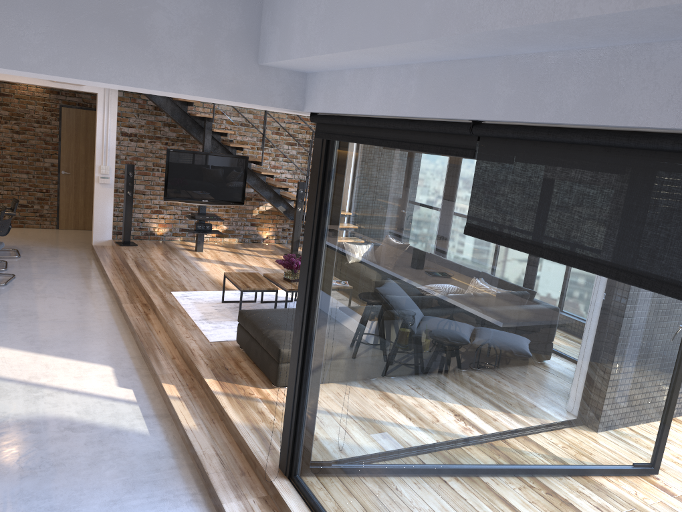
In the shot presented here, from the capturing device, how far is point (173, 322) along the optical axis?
227 inches

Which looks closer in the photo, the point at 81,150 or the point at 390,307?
the point at 390,307

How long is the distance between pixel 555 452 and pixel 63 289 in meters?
6.62

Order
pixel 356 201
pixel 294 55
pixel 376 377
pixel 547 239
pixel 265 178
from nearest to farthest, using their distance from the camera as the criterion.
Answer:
pixel 547 239
pixel 294 55
pixel 376 377
pixel 356 201
pixel 265 178

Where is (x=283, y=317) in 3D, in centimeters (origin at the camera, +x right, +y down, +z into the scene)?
(-50, 53, 511)

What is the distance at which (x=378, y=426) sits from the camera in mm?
2618

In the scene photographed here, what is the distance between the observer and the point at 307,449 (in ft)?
10.7

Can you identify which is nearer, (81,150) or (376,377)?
(376,377)

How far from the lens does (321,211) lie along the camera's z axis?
3.10 meters

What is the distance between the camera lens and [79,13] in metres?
2.42

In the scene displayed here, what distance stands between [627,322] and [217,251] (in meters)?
8.16

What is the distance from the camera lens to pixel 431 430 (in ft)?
7.50

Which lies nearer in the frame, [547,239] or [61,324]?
[547,239]

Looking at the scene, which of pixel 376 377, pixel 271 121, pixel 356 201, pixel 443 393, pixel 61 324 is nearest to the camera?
pixel 443 393

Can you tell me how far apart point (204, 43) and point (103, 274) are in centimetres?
595

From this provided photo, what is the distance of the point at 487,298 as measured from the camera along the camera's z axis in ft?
6.65

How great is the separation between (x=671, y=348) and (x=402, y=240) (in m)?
1.20

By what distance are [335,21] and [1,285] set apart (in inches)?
248

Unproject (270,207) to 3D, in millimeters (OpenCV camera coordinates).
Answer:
(-1222, -833, 10285)

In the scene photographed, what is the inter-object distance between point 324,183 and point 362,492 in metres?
1.52

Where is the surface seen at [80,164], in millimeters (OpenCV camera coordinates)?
(-4530, -1581, 10339)

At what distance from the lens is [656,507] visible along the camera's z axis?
1.48 meters

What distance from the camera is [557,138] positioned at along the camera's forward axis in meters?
1.60
